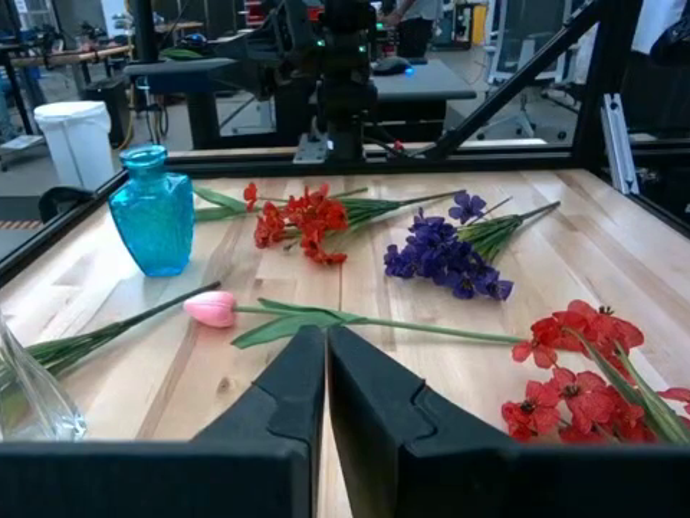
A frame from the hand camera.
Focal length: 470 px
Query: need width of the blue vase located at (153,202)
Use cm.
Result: about 8.0cm
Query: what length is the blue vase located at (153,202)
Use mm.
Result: about 130mm
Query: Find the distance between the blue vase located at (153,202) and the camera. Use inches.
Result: about 17.4in
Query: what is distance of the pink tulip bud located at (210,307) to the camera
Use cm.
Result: about 38.7cm
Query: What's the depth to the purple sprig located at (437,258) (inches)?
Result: about 16.5in
